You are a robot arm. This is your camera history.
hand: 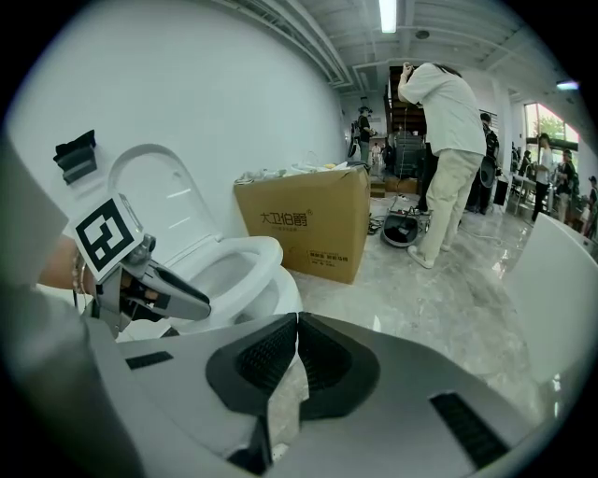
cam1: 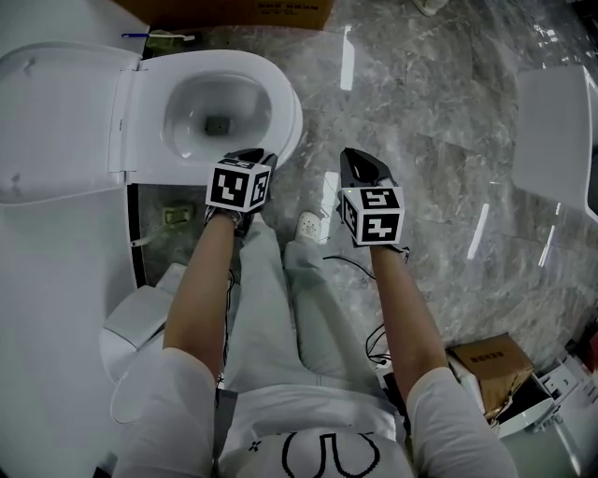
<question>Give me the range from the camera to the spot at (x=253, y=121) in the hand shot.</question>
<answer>92.0 centimetres</answer>
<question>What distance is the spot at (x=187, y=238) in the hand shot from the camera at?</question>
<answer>51.8 centimetres</answer>
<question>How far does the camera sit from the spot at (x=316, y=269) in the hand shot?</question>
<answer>90.3 centimetres</answer>
